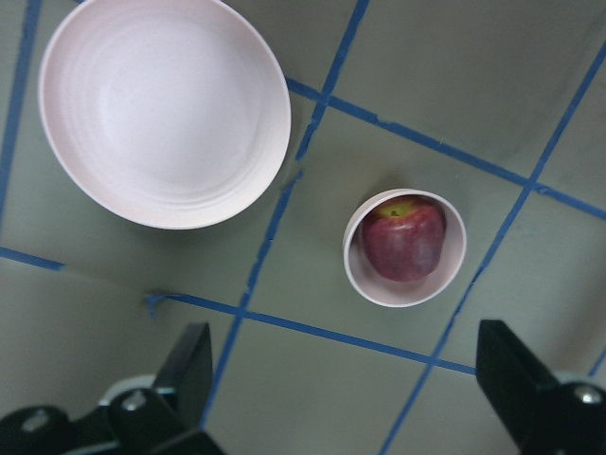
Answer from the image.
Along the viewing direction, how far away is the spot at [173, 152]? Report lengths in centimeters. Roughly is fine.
Roughly 40 cm
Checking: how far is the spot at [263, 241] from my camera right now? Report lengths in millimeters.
Roughly 447 mm
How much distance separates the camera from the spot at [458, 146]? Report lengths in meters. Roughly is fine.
Roughly 0.44 m
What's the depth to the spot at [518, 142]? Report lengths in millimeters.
Roughly 450 mm
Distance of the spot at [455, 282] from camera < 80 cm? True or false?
True
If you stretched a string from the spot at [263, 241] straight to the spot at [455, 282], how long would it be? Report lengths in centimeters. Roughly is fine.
Roughly 23 cm
